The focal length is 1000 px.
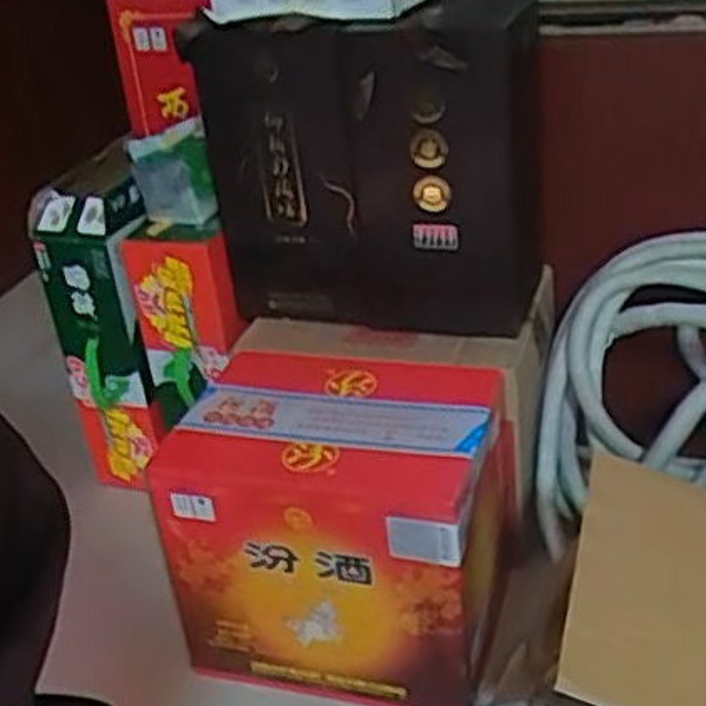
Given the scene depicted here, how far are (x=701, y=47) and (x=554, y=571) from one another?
60.5 cm

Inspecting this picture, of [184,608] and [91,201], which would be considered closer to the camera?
[184,608]

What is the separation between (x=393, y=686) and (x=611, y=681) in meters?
0.436

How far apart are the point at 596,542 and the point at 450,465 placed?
0.685 feet

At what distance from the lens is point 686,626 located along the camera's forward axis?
0.721 meters

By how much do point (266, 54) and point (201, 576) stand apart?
54.7cm

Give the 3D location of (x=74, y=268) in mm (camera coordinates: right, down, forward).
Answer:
(-343, -104, 1237)

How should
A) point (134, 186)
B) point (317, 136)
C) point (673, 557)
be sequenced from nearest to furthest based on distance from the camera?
1. point (673, 557)
2. point (317, 136)
3. point (134, 186)

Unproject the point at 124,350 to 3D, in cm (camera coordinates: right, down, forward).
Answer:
(-29.0, -0.3, 127.6)

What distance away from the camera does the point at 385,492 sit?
0.928 meters

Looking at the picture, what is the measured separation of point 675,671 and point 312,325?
0.630 meters

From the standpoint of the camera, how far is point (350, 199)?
1101 mm

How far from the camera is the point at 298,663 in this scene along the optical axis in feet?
3.517

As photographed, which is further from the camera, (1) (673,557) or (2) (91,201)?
(2) (91,201)

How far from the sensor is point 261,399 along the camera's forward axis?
1.063 meters

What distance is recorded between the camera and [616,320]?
1.147m

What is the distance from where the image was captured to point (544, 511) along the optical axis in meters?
1.201

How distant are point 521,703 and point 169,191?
2.233 feet

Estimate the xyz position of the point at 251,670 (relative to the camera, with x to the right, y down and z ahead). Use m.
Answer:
(-0.110, 0.343, 1.094)

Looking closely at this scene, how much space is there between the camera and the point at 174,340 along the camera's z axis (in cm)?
124.4

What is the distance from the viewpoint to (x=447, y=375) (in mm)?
1089

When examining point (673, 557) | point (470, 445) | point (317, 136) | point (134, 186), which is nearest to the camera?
point (673, 557)

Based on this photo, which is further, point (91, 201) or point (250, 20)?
point (91, 201)
